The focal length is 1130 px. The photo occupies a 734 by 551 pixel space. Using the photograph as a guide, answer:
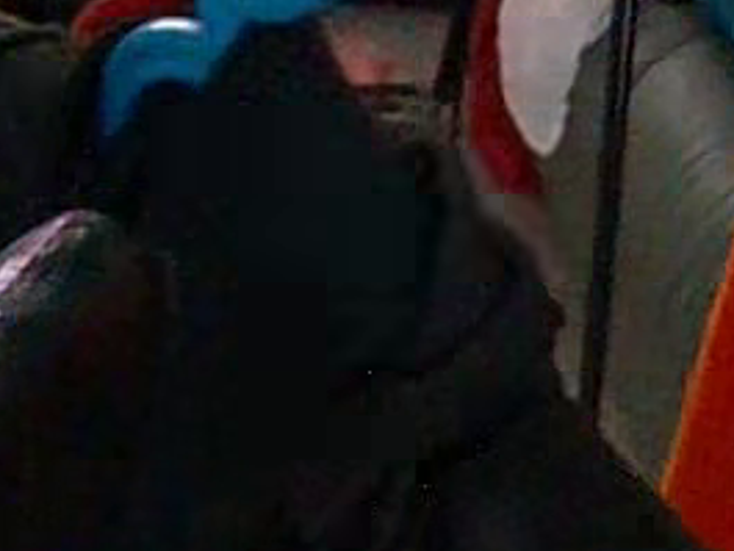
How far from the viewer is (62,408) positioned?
7.7cm

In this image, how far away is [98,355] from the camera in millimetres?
84

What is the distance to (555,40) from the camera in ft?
3.121

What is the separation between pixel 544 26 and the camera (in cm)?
96.3
